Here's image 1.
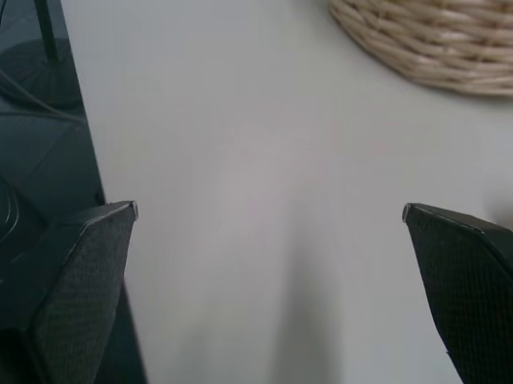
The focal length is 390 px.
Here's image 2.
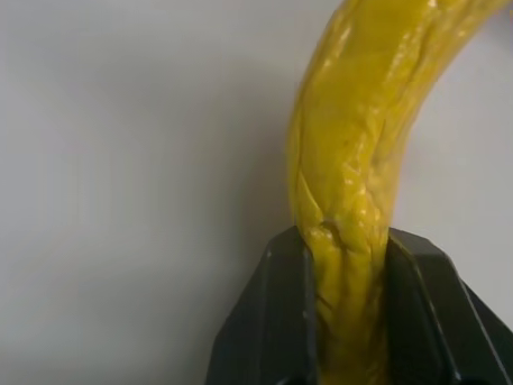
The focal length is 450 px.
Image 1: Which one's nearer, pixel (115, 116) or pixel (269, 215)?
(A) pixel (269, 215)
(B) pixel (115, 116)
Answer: (A)
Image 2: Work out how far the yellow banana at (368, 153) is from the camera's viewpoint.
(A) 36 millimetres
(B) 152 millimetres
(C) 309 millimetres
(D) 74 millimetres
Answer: (D)
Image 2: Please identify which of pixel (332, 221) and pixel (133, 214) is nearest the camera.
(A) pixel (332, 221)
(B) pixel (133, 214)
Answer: (A)
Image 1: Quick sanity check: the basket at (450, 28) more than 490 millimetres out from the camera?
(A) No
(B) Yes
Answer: (A)
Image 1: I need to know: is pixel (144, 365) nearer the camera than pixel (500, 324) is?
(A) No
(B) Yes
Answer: (A)
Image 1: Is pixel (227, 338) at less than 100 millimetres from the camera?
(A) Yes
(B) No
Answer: (B)
